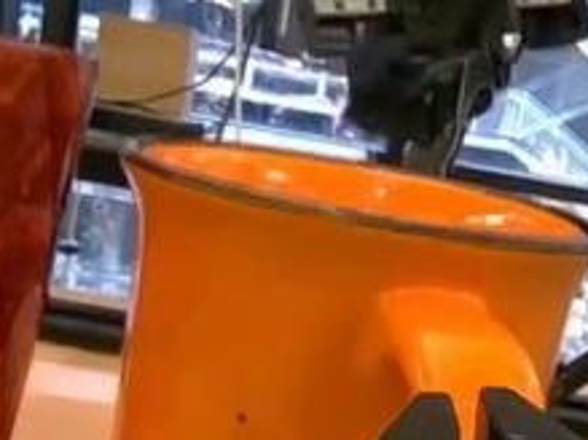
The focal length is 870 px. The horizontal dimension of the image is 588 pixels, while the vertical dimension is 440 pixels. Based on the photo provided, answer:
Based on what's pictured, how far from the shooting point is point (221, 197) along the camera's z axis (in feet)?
0.516

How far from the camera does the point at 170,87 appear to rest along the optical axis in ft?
4.310

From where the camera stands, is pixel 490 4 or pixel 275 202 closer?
pixel 275 202

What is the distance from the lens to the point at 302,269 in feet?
0.499

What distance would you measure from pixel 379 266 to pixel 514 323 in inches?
1.09

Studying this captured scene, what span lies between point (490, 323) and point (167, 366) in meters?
0.065

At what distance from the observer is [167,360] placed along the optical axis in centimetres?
17.1

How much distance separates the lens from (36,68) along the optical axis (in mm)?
177

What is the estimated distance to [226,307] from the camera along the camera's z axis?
160mm

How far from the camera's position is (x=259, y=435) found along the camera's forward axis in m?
0.161

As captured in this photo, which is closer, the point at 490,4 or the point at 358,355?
the point at 358,355

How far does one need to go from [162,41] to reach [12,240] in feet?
3.797

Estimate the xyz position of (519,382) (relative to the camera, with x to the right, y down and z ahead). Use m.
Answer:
(0.035, 0.025, 0.129)

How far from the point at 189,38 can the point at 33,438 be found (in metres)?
1.107

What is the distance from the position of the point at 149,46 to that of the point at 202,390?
1189 millimetres

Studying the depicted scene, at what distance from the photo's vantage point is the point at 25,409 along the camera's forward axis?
276mm

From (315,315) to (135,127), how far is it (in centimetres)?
111.1

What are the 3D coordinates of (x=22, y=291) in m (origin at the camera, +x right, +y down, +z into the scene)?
(-0.058, 0.016, 0.195)

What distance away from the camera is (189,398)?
0.550 feet

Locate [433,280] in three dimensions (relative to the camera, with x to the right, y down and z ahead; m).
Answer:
(0.024, 0.011, 0.149)
